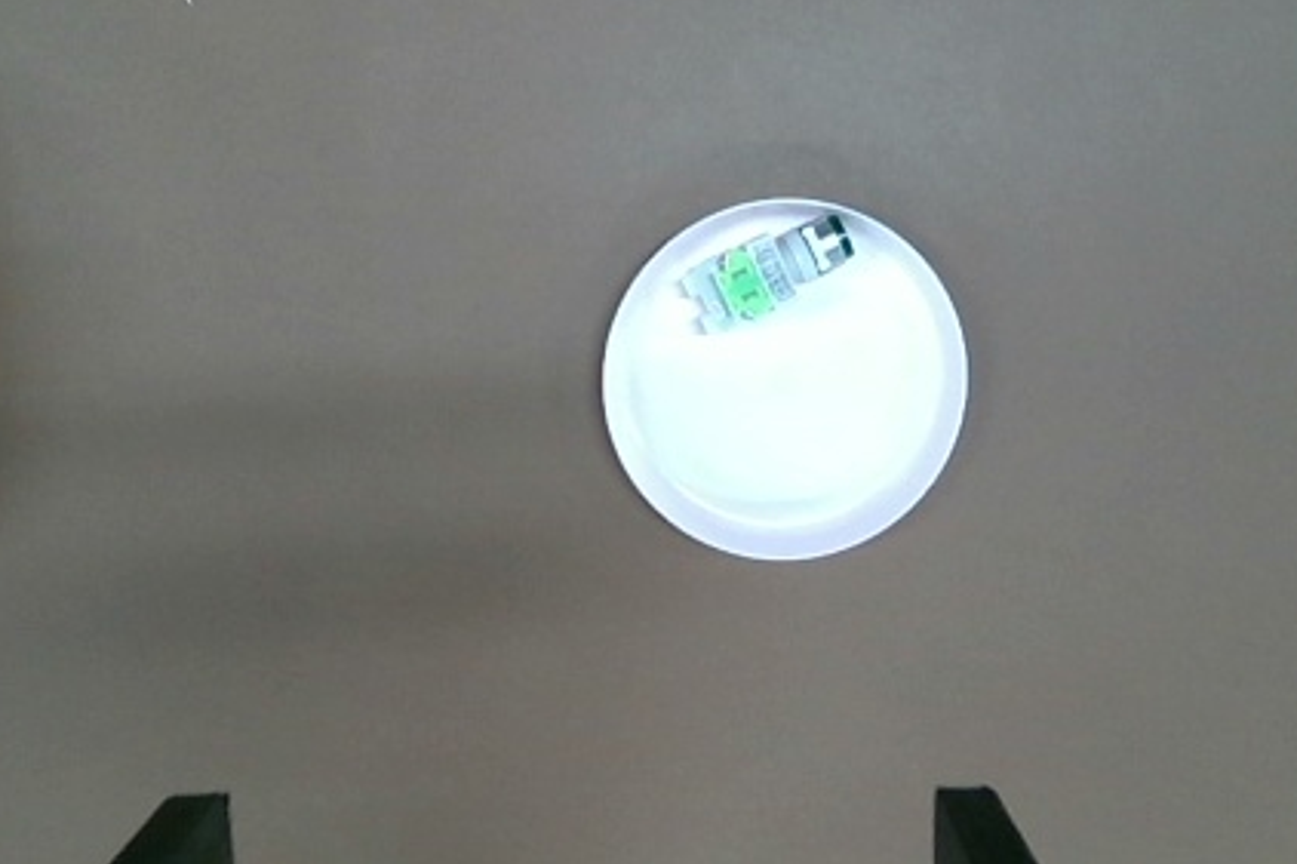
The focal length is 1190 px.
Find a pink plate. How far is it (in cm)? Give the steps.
Position in the image: (794, 450)
Opposite edges: (619, 462), (949, 297)
Apparent size = sqrt((949 - 619)^2 + (462 - 297)^2) = 369 px
True size: about 18.7 cm
Distance from the camera = focal length * true size / apparent size = 1190 * 18.7 / 369 = 60.3 cm
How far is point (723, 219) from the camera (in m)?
0.592
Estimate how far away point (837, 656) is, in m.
0.642
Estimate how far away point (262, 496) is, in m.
0.625
